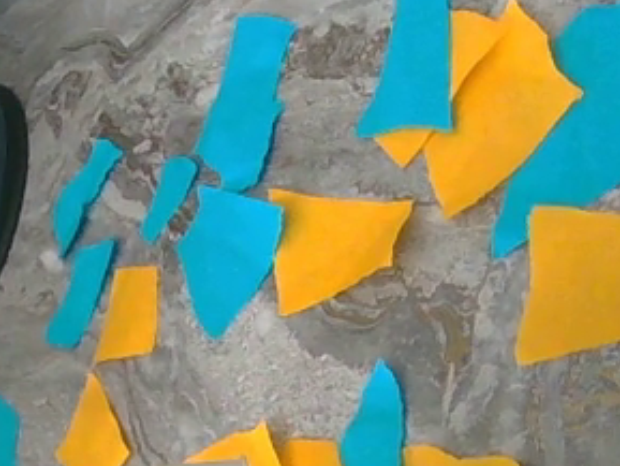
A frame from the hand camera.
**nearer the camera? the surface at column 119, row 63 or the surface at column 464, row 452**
The surface at column 464, row 452

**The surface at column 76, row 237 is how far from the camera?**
19 inches

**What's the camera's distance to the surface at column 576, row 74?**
12 inches

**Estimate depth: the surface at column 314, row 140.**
15 inches

